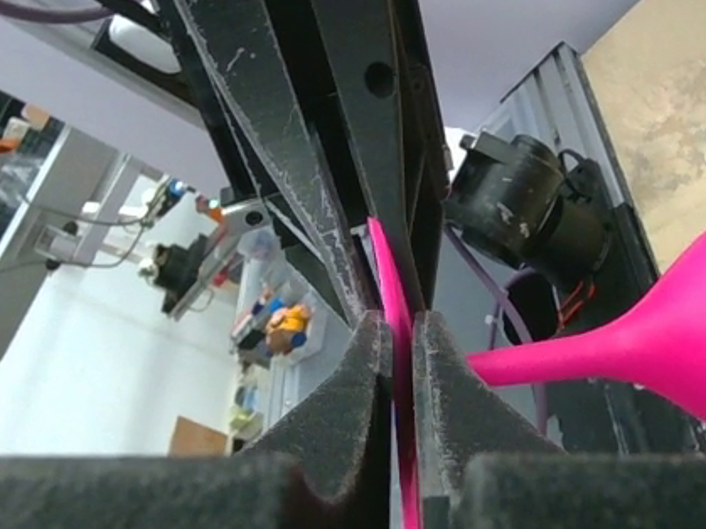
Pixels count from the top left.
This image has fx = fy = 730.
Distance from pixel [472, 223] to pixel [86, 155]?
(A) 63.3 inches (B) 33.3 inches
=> B
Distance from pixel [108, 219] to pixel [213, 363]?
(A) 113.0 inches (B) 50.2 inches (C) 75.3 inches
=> C
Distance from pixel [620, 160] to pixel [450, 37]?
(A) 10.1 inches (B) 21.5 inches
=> A
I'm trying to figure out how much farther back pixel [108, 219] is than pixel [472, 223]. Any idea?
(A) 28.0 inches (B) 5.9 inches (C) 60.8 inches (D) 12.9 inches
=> A
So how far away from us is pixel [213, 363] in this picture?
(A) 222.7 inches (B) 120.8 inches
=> B
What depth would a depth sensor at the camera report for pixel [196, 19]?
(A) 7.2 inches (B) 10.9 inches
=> A
